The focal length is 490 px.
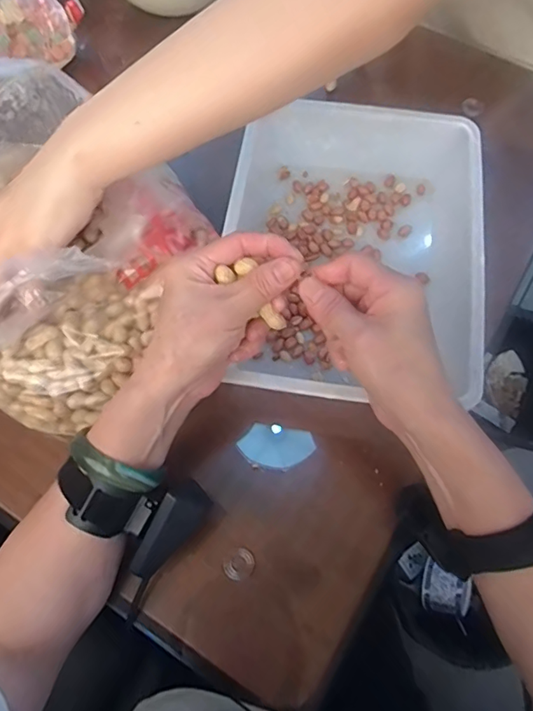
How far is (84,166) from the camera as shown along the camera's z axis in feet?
1.11

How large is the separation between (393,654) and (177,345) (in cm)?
47.3

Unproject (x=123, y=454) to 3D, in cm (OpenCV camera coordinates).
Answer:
(-9.4, 6.5, 32.1)

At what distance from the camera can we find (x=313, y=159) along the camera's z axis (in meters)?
0.50

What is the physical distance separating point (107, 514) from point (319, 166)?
385mm

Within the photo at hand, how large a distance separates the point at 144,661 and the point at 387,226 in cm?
56.3

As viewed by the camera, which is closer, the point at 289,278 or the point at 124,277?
the point at 289,278

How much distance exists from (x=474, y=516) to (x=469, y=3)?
2.210 ft

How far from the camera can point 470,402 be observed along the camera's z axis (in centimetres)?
35.5

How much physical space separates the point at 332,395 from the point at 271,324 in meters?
0.08

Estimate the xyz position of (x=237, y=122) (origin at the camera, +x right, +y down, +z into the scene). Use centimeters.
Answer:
(-2.1, -16.7, 35.0)

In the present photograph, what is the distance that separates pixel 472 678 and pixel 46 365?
2.853 ft

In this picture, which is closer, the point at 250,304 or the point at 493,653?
the point at 250,304

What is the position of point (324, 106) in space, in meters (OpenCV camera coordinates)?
(0.055, -0.236, 0.466)

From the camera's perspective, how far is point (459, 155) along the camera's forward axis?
1.531ft

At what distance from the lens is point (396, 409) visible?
11.29 inches

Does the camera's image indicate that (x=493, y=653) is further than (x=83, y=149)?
Yes

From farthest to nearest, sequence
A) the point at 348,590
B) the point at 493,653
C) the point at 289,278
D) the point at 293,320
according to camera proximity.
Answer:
the point at 493,653 → the point at 293,320 → the point at 348,590 → the point at 289,278

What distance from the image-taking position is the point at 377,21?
307 millimetres

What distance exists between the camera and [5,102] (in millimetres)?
372

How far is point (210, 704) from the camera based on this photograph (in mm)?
434

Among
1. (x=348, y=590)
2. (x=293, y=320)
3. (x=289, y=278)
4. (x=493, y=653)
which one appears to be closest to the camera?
(x=289, y=278)

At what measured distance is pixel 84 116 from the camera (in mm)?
339
